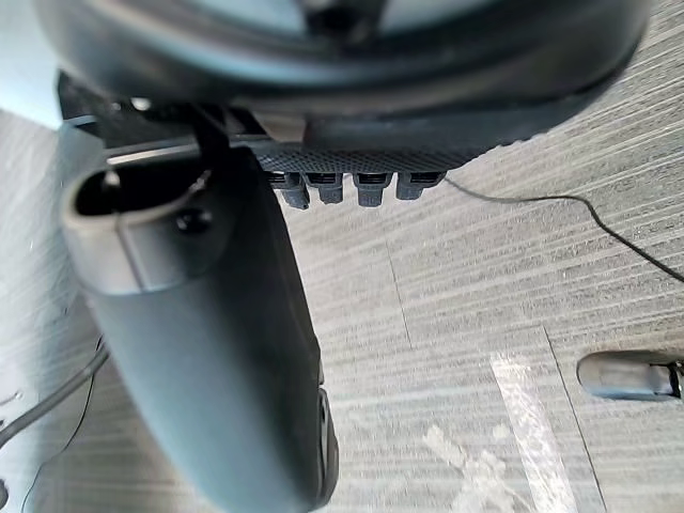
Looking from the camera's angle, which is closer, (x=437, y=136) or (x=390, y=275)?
(x=437, y=136)

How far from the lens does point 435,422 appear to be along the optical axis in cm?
63.1

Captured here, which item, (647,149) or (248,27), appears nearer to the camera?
(248,27)

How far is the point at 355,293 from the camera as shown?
2.507ft

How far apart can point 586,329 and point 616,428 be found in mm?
153

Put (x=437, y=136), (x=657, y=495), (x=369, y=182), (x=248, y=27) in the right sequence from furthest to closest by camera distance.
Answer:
(x=657, y=495) → (x=369, y=182) → (x=437, y=136) → (x=248, y=27)

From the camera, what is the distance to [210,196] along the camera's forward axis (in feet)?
0.166

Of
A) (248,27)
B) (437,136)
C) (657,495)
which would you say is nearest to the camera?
(248,27)

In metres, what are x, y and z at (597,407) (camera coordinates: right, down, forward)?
(0.403, 0.234, 0.511)

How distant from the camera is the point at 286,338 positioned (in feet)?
0.203

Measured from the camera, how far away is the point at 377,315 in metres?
0.724

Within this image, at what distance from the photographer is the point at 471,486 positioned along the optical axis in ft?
1.926

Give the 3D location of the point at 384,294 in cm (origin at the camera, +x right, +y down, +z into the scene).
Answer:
(8.5, 7.4, 72.1)

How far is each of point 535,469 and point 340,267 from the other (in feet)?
1.776

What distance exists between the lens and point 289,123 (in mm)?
61

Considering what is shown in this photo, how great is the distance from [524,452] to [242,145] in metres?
0.686

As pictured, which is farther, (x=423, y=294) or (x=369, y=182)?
(x=423, y=294)

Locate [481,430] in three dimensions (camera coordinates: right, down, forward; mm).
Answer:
(249, 310, 591)

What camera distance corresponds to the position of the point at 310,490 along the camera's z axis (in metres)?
0.070

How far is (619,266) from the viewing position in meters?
0.516

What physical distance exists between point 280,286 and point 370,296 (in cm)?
68.6

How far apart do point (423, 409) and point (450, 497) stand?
15.7 cm

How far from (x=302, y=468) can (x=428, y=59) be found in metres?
0.078
